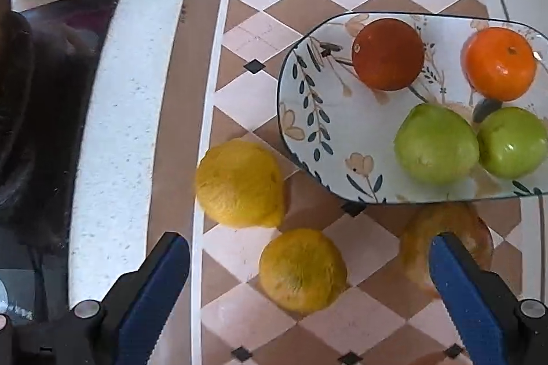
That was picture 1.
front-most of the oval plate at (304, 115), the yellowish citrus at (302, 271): the yellowish citrus
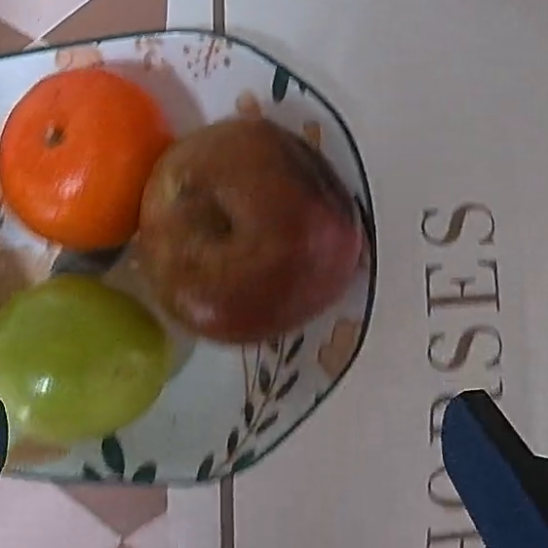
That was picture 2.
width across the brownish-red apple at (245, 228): 6.3 centimeters
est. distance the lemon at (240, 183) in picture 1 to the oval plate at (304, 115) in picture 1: 8.3 centimeters
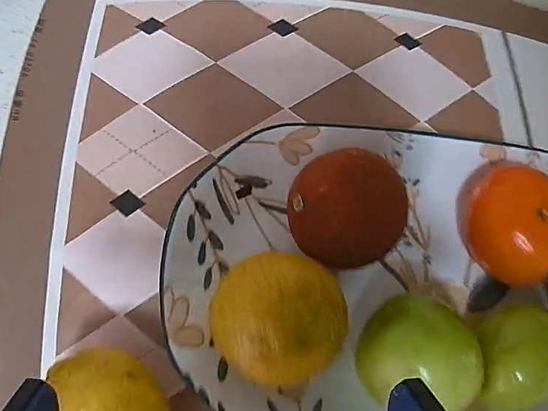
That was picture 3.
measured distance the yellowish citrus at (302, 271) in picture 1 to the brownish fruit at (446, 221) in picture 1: 9.5 centimeters
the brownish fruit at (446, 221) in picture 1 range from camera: 21.0 centimeters
